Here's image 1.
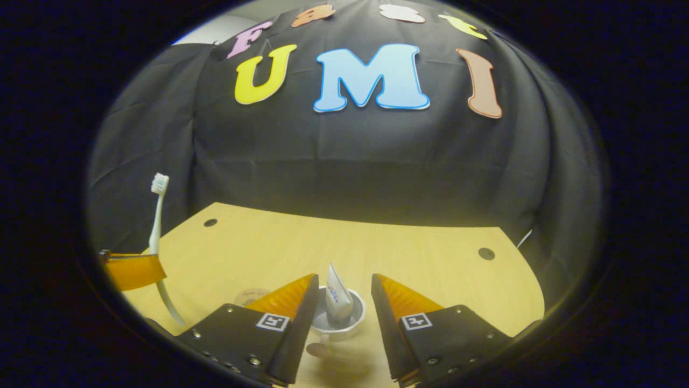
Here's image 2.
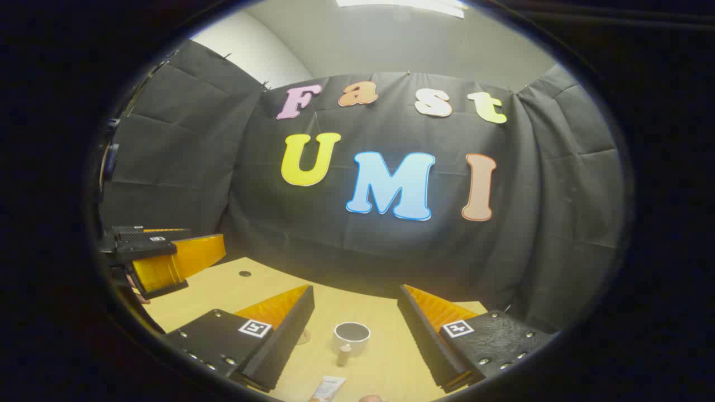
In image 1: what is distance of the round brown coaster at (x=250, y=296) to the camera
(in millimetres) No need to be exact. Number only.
233

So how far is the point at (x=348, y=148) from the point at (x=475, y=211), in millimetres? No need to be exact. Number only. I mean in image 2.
667

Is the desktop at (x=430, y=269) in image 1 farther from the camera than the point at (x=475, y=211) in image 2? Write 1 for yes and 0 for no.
0

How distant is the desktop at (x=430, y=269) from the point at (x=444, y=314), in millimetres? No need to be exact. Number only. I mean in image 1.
287

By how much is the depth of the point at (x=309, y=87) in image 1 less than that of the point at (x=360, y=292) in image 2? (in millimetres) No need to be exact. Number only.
239

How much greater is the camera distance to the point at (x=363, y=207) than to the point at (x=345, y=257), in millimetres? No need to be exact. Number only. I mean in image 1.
204

